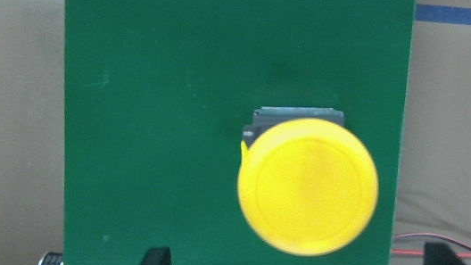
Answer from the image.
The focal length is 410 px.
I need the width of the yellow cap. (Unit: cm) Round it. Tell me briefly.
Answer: I'd estimate 5 cm.
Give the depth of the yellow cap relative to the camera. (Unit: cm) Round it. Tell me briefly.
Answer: It's roughly 14 cm from the lens.
